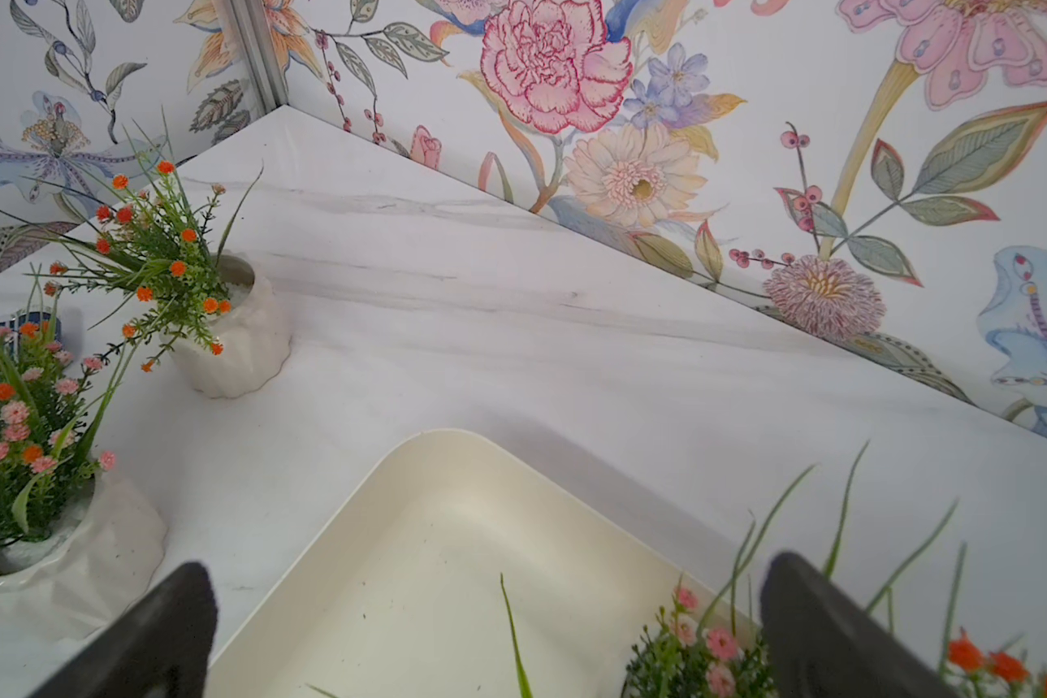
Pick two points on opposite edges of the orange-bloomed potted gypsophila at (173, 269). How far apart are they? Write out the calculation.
Actual size ≈ 17.7 cm
Opposite edges: (101, 204), (281, 365)
Size in pixels = sqrt((281 - 101)^2 + (365 - 204)^2) = 241 px
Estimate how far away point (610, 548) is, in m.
0.323
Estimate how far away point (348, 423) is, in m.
0.443
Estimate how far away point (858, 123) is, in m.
0.387
